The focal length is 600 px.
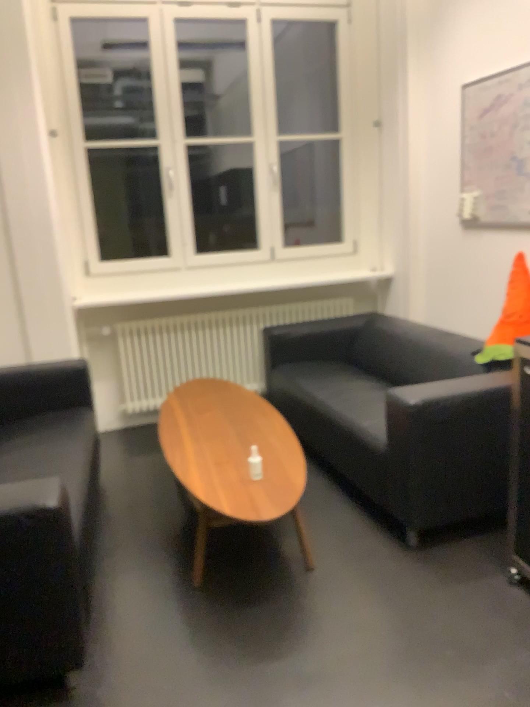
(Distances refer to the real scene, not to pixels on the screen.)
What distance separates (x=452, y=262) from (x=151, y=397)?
6.79ft

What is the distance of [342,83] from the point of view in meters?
4.17

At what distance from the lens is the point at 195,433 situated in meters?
2.71

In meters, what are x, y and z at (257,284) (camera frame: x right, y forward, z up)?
(-0.05, 4.02, 0.41)

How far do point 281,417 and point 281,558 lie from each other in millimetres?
1222

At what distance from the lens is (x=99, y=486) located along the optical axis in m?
3.07

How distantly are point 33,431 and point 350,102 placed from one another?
3.00 meters

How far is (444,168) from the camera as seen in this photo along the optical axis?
3.30 metres

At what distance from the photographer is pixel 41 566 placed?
5.35 feet

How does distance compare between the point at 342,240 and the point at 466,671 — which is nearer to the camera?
the point at 466,671

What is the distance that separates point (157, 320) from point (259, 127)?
1.44 metres

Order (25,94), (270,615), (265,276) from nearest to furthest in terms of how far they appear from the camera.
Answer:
(270,615) → (25,94) → (265,276)

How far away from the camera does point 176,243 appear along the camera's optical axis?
399cm

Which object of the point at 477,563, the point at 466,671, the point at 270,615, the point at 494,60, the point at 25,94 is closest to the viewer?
the point at 466,671

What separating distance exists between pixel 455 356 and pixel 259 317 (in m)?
1.48

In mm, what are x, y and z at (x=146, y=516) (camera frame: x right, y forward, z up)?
(-549, 2789, -798)

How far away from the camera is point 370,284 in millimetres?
4203

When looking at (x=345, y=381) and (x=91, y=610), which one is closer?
(x=91, y=610)

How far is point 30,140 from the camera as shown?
313 centimetres

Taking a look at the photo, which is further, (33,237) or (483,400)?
(33,237)

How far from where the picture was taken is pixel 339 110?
13.8ft

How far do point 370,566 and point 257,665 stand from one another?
0.65 metres

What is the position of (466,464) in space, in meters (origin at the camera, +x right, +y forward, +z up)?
(0.80, 2.36, -0.47)
